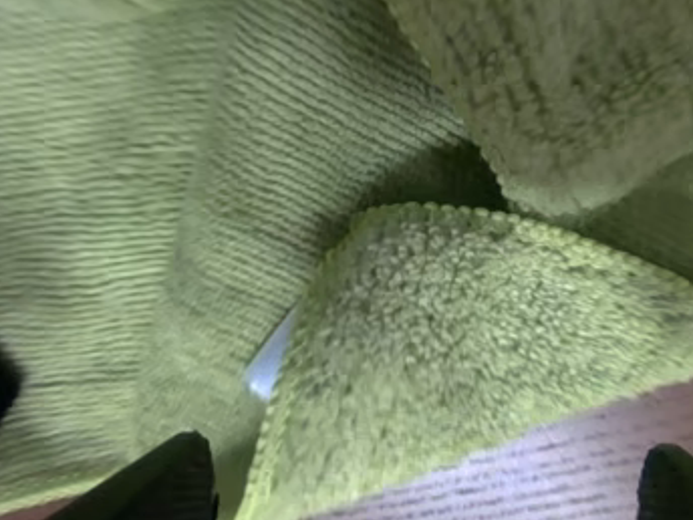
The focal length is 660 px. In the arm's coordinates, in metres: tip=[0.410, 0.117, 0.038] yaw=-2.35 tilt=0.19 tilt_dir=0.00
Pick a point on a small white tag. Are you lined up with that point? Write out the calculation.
Small white tag: at (258, 375)
Going straight down, the gripper lands at: (435, 438)
Gap right in the image ≈ -0.035 m
Gap up in the image ≈ 0.003 m
Image right, in the arm's axes = (cos(yaw), sin(yaw)) = (cos(-2.35), sin(-2.35)) = (-0.703, -0.711)
Image up, in the arm's axes = (-sin(yaw), cos(yaw)) = (0.711, -0.703)
Move = gap right × image right + gap up × image up = -0.035 × (-0.703, -0.711) + 0.003 × (0.711, -0.703) = (0.027, 0.023) m
New position = tip + move = (0.410, 0.117) + (0.027, 0.023) = (0.437, 0.140) m
Distance to move = √(0.027² + 0.023²) = 0.035 m
Lined up (within 0.02 m)? 0.035 ≥ 0.02, so no
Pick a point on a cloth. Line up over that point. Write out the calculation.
Cloth: at (111, 230)
Going straight down, the gripper lands at: (435, 438)
Gap right in the image ≈ -0.071 m
Gap up in the image ≈ 0.026 m
Image right, in the arm's axes = (cos(yaw), sin(yaw)) = (cos(-2.35), sin(-2.35)) = (-0.703, -0.711)
Image up, in the arm's axes = (-sin(yaw), cos(yaw)) = (0.711, -0.703)
Move = gap right × image right + gap up × image up = -0.071 × (-0.703, -0.711) + 0.026 × (0.711, -0.703) = (0.068, 0.032) m
New position = tip + move = (0.410, 0.117) + (0.068, 0.032) = (0.478, 0.149) m
Distance to move = √(0.068² + 0.032²) = 0.075 m
Lined up before the move (within 0.02 m)? 0.075 ≥ 0.02, so no
